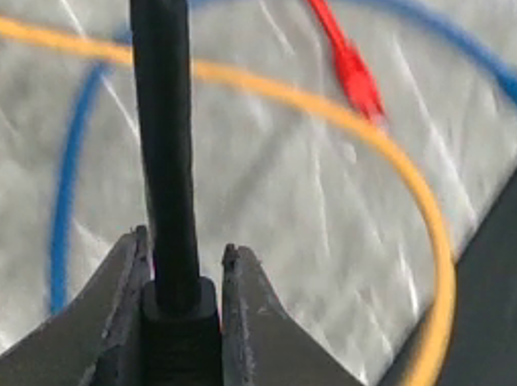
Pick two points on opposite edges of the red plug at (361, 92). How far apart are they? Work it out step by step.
Real size: about 3.7 cm
Edges: (341, 44), (374, 123)
Apparent size = sqrt((374 - 341)^2 + (123 - 44)^2) = 86 px
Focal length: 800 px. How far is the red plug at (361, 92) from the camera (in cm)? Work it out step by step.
Depth = focal length * real size / apparent size = 800 * 3.7 / 86 = 34.4 cm
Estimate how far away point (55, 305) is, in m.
0.293
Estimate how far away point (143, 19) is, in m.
0.094
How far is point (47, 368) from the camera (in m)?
0.086
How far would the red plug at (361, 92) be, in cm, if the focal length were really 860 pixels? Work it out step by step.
Depth = focal length * real size / apparent size = 860 * 3.7 / 86 = 37.0 cm
